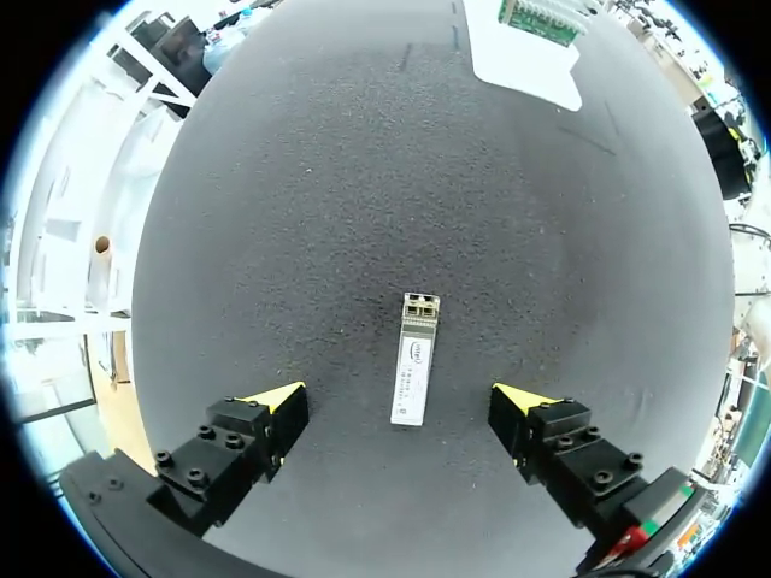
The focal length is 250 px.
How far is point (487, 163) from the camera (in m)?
0.11
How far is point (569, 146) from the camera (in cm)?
10.8
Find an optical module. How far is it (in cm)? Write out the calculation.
Pixel: (412, 359)
Endpoints: (398, 358), (431, 361)
Size in pixels = sqrt((431 - 398)^2 + (361 - 358)^2) = 33 px
Real size: about 1.4 cm
Depth = focal length * real size / size in pixels = 250 * 1.4 / 33 = 10.6 cm
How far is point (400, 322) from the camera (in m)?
0.11
